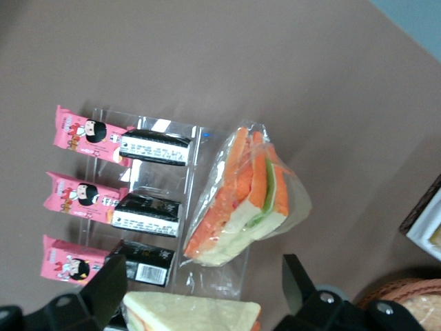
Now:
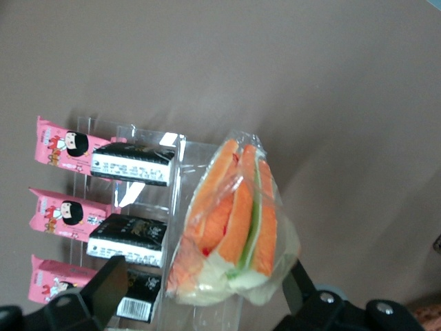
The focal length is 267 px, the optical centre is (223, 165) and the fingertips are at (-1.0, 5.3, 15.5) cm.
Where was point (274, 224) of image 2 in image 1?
[284, 186]
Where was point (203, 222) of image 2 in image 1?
[235, 180]
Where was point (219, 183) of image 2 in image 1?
[240, 156]
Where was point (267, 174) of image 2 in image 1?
[273, 153]
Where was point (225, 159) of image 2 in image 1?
[241, 141]
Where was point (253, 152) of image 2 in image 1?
[261, 137]
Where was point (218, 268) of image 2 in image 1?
[245, 215]
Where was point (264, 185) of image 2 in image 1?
[273, 160]
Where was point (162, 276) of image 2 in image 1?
[178, 244]
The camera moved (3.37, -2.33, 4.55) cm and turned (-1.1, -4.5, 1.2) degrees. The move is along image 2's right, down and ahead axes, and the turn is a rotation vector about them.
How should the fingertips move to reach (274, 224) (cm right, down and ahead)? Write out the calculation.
In image 1: (284, 186)
Lens distortion: small
With the camera's turn undone = (284, 186) rotated by (1.1, 4.5, -1.2) degrees = (307, 180)
Shift in y = 180 - 224 = -44 px
Pixels from centre = 180 - 165 = 15 px
Depth = (focal length * move down - pixels from centre * move ahead) / shift = (267 * (-2.33) - 15 * 4.55) / (-44) = (-622.11 - 68.25) / (-44) = -690.36 / (-44) = 15.7 cm
Right of the camera = (x - centre x) * depth / focal length = (274 - 223) * 15.7 / 267 = 3.0 cm
Down from the camera = (y - centre y) * depth / focal length = (224 - 165) * 15.7 / 267 = 3.5 cm
Offset = (right, down, depth) - fingertips = (3.0, 3.5, 15.7) - (-1.0, 5.3, 15.5) = (4.0, -1.8, 0.2) cm
Between the fingers? maybe
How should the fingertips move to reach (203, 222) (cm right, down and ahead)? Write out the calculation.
In image 1: (235, 180)
Lens distortion: small
With the camera's turn undone = (235, 180) rotated by (1.1, 4.5, -1.2) degrees = (256, 174)
Shift in x = 256 - 203 = 53 px
Pixels from centre = 256 - 223 = 33 px
Depth = (focal length * move right - pixels from centre * move ahead) / shift = (267 * 3.37 - 33 * 4.55) / 53 = (899.79 - 150.15) / 53 = 749.64 / 53 = 14.1 cm
Right of the camera = (x - centre x) * depth / focal length = (203 - 223) * 14.1 / 267 = -1.1 cm
Down from the camera = (y - centre y) * depth / focal length = (222 - 165) * 14.1 / 267 = 3.0 cm
Offset = (right, down, depth) - fingertips = (-1.1, 3.0, 14.1) - (-1.0, 5.3, 15.5) = (-0.1, -2.3, -1.4) cm
Between the fingers? no
